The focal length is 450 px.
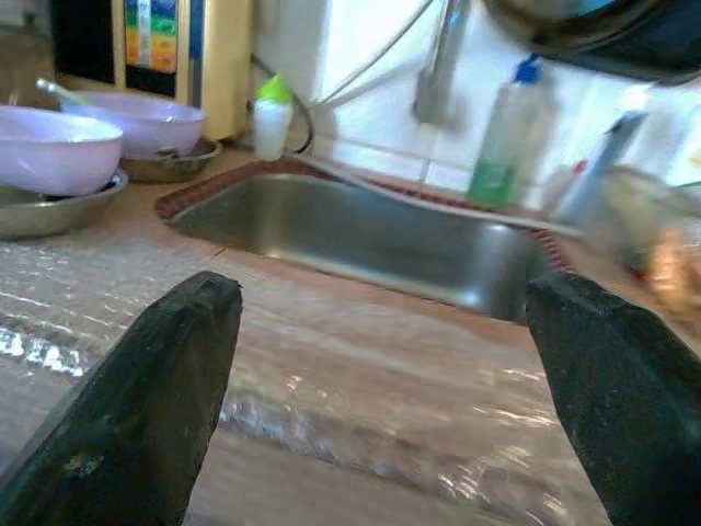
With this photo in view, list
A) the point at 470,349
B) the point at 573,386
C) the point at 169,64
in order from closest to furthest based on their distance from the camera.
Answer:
1. the point at 573,386
2. the point at 470,349
3. the point at 169,64

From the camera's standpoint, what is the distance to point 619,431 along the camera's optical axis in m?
0.070

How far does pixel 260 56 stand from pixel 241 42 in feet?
0.253

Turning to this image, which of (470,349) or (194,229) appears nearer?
(470,349)

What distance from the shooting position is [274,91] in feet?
1.930

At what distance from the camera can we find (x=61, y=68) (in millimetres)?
564

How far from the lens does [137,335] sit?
0.068 m

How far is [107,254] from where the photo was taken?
11.50 inches

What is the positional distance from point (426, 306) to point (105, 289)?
0.672 feet

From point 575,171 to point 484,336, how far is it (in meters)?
0.399

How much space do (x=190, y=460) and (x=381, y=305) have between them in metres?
0.231

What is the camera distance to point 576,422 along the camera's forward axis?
0.083m

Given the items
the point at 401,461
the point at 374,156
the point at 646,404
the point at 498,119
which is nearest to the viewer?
the point at 646,404

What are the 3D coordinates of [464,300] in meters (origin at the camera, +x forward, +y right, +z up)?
(0.631, 0.164, -0.062)

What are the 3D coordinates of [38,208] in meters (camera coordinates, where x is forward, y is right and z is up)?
(0.272, -0.193, 0.030)

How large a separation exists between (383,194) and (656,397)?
0.563m

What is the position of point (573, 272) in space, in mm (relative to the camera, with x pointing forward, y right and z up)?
(459, 233, -15)

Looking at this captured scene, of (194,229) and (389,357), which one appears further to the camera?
(194,229)

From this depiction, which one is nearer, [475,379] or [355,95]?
[475,379]

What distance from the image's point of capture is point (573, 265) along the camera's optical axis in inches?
18.72

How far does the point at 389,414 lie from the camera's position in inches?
8.12

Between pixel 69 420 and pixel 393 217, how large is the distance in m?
0.581

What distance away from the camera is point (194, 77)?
21.21 inches
